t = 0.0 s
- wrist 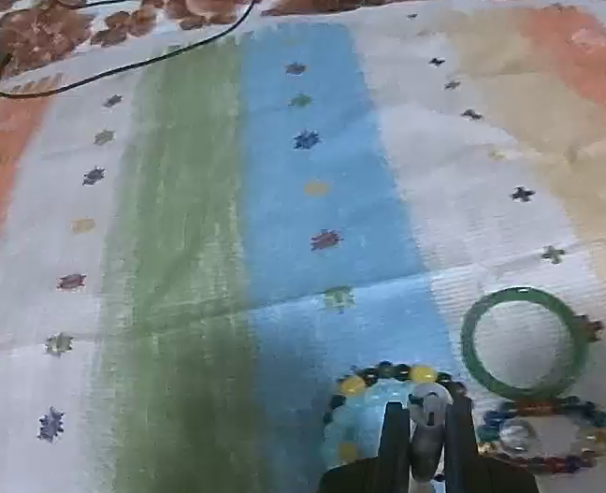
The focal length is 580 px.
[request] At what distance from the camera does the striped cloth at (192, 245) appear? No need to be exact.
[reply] About 40 cm.
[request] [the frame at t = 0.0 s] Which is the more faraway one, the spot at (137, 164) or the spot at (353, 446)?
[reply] That would be the spot at (137, 164).
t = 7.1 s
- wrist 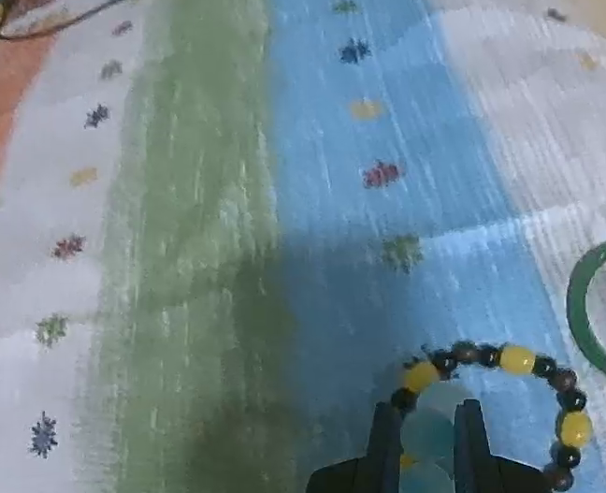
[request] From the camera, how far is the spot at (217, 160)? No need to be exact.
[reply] About 33 cm from the camera.
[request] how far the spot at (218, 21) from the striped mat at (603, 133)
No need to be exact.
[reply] About 30 cm, straight-line.
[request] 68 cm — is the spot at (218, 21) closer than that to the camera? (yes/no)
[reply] Yes
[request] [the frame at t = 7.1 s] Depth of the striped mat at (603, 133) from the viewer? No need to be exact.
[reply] 27 cm or so.
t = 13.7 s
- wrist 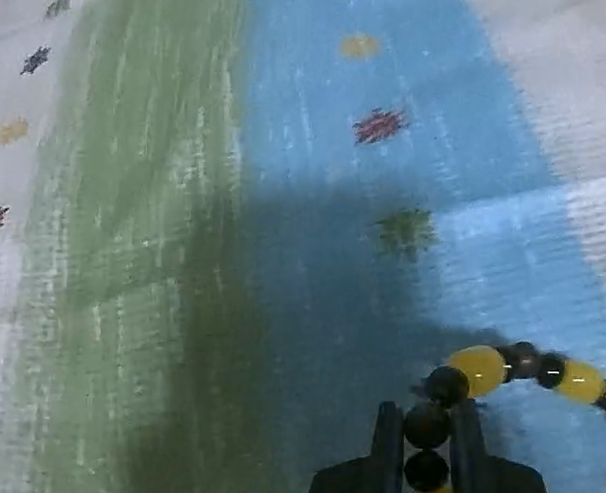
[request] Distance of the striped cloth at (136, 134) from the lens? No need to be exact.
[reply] Approximately 25 cm.
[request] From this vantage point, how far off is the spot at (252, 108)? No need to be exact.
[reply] The spot at (252, 108) sits about 25 cm away.
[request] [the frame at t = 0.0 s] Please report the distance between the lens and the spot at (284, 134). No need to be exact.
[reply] Estimated at 48 cm.
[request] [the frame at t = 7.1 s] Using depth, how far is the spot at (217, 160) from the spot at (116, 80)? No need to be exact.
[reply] It comes to 15 cm.
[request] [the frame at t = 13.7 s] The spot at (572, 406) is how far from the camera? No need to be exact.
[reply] 15 cm from the camera.
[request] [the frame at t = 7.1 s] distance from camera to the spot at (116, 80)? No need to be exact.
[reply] The camera is 42 cm from the spot at (116, 80).
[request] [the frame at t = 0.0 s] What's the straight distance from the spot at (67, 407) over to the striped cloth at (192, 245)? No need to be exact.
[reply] It's about 14 cm.
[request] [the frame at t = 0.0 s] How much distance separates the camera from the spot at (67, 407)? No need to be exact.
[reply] I'd say 32 cm.
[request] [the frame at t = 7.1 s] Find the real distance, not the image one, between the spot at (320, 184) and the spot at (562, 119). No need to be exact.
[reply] 14 cm or so.
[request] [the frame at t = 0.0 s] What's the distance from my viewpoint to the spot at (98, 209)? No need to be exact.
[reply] Maybe 45 cm.
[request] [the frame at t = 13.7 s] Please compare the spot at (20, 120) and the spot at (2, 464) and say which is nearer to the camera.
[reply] Pretty sure it's the spot at (2, 464).
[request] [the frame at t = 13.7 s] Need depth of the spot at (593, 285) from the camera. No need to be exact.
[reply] It's about 17 cm away.
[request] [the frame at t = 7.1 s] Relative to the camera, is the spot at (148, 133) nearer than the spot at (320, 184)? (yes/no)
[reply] No
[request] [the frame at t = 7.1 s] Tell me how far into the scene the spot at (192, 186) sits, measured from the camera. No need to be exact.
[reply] I'd estimate 33 cm.
